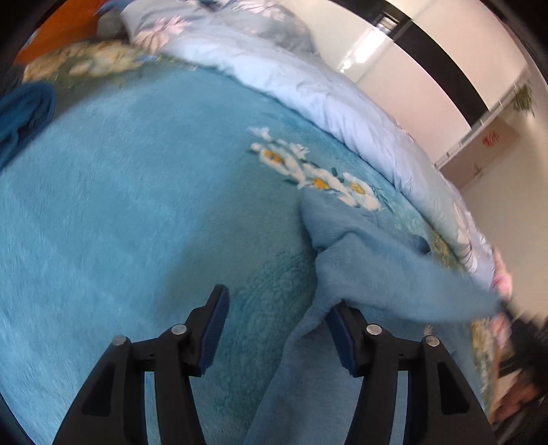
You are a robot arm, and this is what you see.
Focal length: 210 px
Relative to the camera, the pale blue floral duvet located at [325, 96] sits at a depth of 317mm.
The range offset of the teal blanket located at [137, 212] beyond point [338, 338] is 38mm.
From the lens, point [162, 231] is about 125mm away.
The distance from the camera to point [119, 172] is 127mm.
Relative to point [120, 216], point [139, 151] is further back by 32mm.
